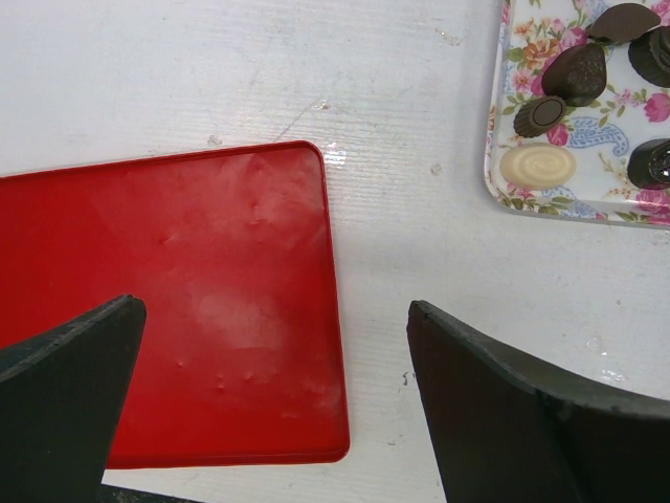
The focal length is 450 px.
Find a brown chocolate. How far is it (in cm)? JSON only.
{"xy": [576, 73], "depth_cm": 24.0}
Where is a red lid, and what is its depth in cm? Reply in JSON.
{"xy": [194, 231], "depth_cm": 29.1}
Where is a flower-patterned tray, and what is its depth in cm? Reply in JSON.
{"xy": [641, 112], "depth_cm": 25.2}
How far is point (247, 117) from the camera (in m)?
0.282
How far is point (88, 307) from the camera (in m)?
0.304
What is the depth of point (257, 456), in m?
0.301
